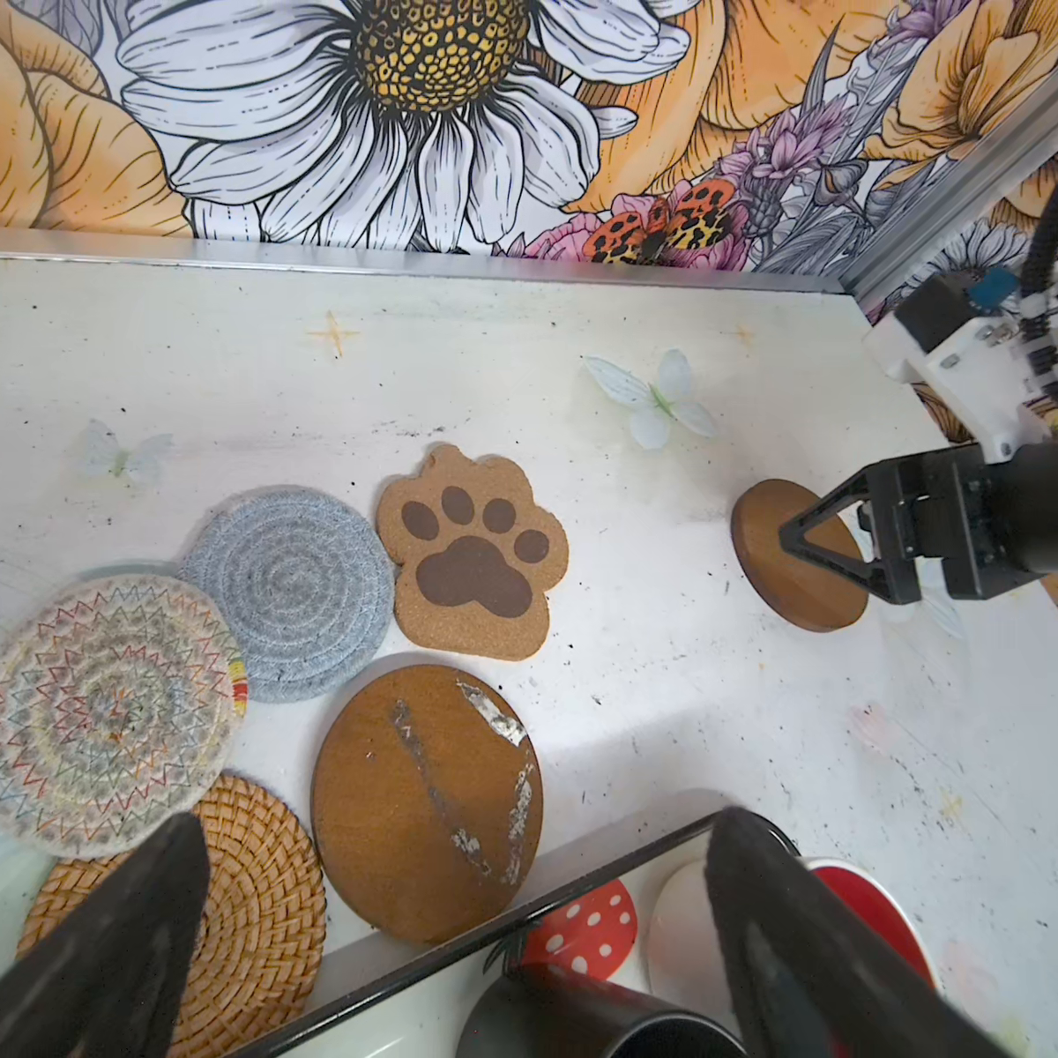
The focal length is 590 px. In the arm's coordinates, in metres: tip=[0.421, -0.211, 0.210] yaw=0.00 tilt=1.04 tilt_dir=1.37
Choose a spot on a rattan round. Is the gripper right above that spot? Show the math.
Rattan round: pixel (269, 879)
Where the gripper would land: (313, 880)
Offset right in the picture ~ -0.018 m
Offset up in the picture ~ 0.001 m
Picture right, in the arm's axes = (cos(yaw), sin(yaw)) = (cos(0.00), sin(0.00)) = (1.000, 0.000)
Picture up, in the arm's axes = (-sin(yaw), cos(yaw)) = (0.000, 1.000)
Move = offset right * picture right + offset up * picture up = -0.018 * (1.000, 0.000) + 0.001 * (0.000, 1.000) = (-0.018, 0.001) m
Target = tip + move = (0.421, -0.211) + (-0.018, 0.001) = (0.403, -0.210) m
Length of the move = sqrt((-0.018)**2 + 0.001**2) = 0.018 m
Lined up (within 0.02 m)? 0.018 < 0.02, so yes
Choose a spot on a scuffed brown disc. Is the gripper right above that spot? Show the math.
Scuffed brown disc: pixel (425, 803)
Where the gripper would land: (313, 880)
Offset right in the picture ~ 0.047 m
Offset up in the picture ~ 0.028 m
Picture right, in the arm's axes = (cos(yaw), sin(yaw)) = (cos(0.00), sin(0.00)) = (1.000, 0.000)
Picture up, in the arm's axes = (-sin(yaw), cos(yaw)) = (0.000, 1.000)
Move = offset right * picture right + offset up * picture up = 0.047 * (1.000, 0.000) + 0.028 * (0.000, 1.000) = (0.047, 0.028) m
Target = tip + move = (0.421, -0.211) + (0.047, 0.028) = (0.468, -0.183) m
Length of the move = sqrt(0.047**2 + 0.028**2) = 0.055 m
Lined up (within 0.02 m)? 0.055 >= 0.02, so no
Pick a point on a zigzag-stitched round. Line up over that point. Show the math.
Zigzag-stitched round: pixel (105, 705)
Where the gripper would land: (313, 880)
Offset right in the picture ~ -0.094 m
Offset up in the picture ~ 0.060 m
Picture right, in the arm's axes = (cos(yaw), sin(yaw)) = (cos(0.00), sin(0.00)) = (1.000, 0.000)
Picture up, in the arm's axes = (-sin(yaw), cos(yaw)) = (0.000, 1.000)
Move = offset right * picture right + offset up * picture up = -0.094 * (1.000, 0.000) + 0.060 * (0.000, 1.000) = (-0.094, 0.060) m
Target = tip + move = (0.421, -0.211) + (-0.094, 0.060) = (0.327, -0.151) m
Length of the move = sqrt((-0.094)**2 + 0.060**2) = 0.112 m
Lined up before the move (within 0.02 m)? 0.112 >= 0.02, so no
